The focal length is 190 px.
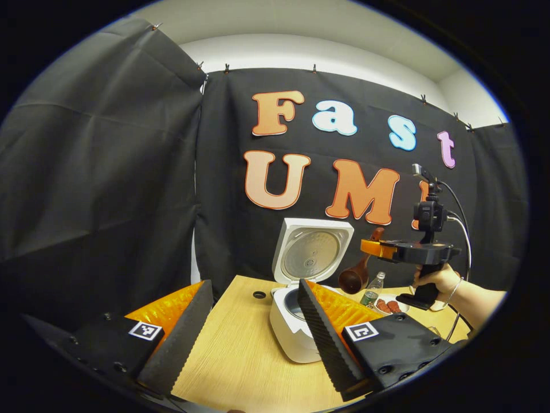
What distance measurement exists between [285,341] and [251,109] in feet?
3.827

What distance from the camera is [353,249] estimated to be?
2.784ft

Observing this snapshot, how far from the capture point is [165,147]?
0.675 meters

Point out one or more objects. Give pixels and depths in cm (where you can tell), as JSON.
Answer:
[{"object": "white rice cooker", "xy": [289, 335], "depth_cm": 35.8}, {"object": "wooden table", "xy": [232, 359]}, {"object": "wooden spoon", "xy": [352, 279]}, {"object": "small water bottle", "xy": [372, 289]}]

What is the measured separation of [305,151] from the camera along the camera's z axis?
0.860 meters

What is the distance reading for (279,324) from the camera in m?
0.431

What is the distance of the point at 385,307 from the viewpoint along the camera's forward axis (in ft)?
1.925

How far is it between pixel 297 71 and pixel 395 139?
72.2cm

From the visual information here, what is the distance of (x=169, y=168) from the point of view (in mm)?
733

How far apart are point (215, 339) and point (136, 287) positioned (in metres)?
0.421

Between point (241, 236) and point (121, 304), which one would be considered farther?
point (241, 236)

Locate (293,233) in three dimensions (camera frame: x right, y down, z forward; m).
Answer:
(0.052, 0.082, 0.495)

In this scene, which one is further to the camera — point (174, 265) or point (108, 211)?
point (174, 265)

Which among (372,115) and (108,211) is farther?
(372,115)

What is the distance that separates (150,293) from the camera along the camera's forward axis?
23.83 inches

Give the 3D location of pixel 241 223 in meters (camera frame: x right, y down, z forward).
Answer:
(-0.185, 0.111, 1.001)

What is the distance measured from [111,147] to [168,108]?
0.394 meters

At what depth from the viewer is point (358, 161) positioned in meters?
0.815
